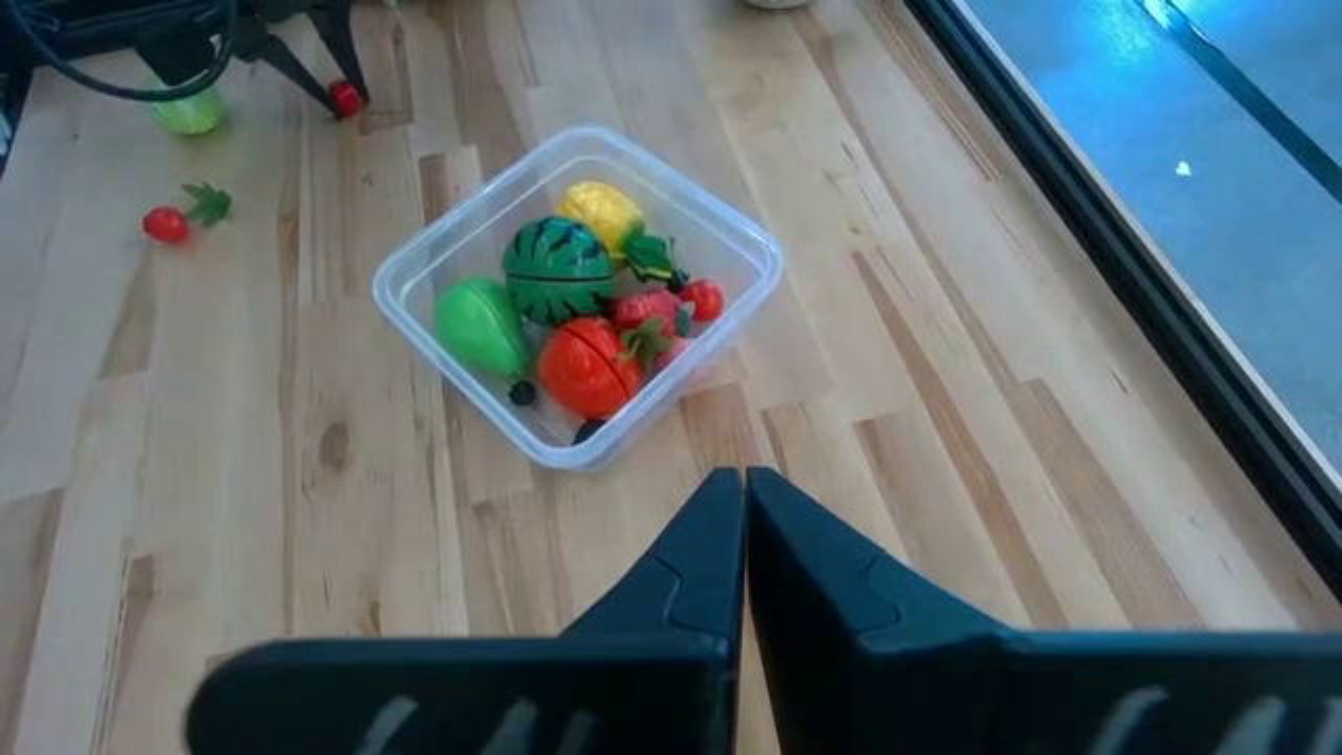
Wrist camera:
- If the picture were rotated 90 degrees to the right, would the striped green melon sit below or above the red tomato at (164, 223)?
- below
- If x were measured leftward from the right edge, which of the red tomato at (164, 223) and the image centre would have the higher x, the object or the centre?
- the object
